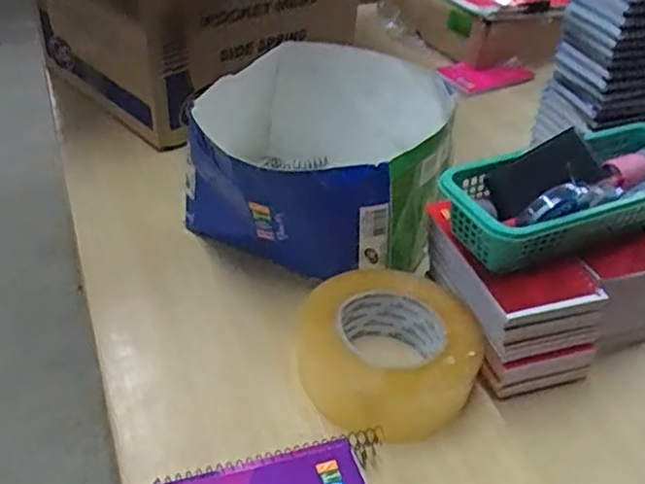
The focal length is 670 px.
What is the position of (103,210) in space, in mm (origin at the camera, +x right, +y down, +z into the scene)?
(-274, -40, 838)

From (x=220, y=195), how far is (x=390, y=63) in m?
0.24

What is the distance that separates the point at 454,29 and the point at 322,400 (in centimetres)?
76.7

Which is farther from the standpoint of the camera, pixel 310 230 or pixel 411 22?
pixel 411 22

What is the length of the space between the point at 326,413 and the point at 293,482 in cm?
8.3

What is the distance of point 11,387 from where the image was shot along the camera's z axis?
67.54 inches

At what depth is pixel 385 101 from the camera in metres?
0.73

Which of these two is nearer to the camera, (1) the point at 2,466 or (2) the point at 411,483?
(2) the point at 411,483

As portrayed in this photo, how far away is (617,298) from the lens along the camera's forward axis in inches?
20.52

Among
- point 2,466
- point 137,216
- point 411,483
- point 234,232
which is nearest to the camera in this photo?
point 411,483

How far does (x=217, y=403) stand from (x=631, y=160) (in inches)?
15.15

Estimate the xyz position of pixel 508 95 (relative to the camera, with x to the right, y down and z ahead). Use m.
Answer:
(0.280, -0.220, 1.007)

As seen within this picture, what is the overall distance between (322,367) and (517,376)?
0.15 meters

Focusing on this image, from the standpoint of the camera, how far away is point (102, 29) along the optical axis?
808 mm

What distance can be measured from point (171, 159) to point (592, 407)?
52.7cm

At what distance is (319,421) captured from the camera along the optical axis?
48.5cm

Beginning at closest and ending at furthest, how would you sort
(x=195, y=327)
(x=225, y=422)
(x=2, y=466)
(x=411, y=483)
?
(x=411, y=483) → (x=225, y=422) → (x=195, y=327) → (x=2, y=466)

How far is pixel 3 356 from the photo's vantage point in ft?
5.96

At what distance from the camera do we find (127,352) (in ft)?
1.71

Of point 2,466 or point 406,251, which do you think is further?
point 2,466

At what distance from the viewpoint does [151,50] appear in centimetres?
71.5

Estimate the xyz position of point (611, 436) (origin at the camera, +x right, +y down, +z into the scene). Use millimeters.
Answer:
(217, 146, 502)

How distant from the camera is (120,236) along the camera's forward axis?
0.85 metres
